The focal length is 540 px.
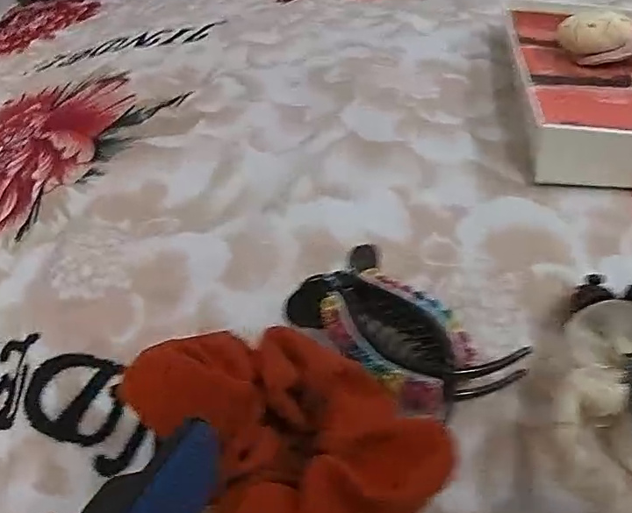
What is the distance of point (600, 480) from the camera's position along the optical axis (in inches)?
5.15

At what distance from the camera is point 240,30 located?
52.2 centimetres

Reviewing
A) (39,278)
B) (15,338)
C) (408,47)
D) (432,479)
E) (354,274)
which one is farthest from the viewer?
(408,47)

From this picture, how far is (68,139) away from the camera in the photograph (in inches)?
15.27

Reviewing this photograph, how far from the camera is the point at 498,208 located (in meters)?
0.257

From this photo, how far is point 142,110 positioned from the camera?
40.0 cm

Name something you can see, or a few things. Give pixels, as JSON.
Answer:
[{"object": "multicolour band", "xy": [391, 326]}]

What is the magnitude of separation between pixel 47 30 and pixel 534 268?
856 millimetres

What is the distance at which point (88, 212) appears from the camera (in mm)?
306

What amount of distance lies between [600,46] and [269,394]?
35.0 centimetres

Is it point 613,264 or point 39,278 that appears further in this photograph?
point 39,278

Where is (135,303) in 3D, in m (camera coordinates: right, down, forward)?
(-0.085, 0.021, 0.244)

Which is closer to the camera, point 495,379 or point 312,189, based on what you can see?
point 495,379

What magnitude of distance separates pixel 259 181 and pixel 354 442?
0.617 feet

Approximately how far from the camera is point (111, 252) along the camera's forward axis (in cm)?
27.3

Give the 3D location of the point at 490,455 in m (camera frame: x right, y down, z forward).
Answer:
(0.056, 0.066, 0.164)

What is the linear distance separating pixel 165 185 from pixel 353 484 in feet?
0.761

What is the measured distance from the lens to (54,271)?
0.272 m
